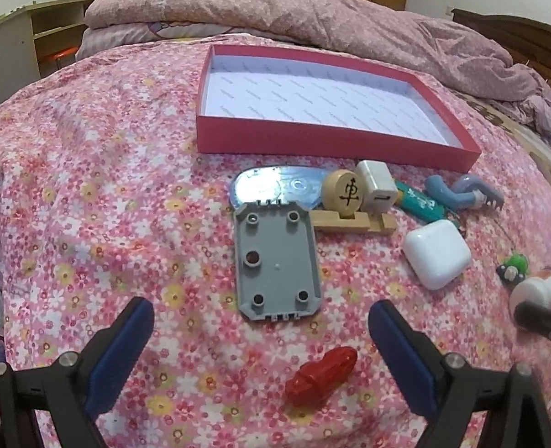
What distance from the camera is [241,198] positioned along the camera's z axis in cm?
17.2

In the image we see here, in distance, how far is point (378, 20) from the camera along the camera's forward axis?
0.661m

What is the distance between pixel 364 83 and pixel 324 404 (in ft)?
1.207

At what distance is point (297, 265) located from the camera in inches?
6.00

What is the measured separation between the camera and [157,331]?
126mm

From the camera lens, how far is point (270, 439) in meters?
0.100

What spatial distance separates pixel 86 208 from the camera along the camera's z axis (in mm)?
150

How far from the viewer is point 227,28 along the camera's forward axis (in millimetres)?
652

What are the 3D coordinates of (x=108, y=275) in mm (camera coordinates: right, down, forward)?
(-93, 29, 134)

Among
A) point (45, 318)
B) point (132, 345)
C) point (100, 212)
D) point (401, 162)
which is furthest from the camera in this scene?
point (401, 162)

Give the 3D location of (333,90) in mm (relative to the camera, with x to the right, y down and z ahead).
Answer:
(70, -158, 301)

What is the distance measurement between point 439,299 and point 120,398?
196 mm

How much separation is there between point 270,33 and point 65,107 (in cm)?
66.7

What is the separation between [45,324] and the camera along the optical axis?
107mm

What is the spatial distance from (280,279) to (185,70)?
0.271m

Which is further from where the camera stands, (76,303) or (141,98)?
(141,98)

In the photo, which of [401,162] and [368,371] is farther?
[401,162]
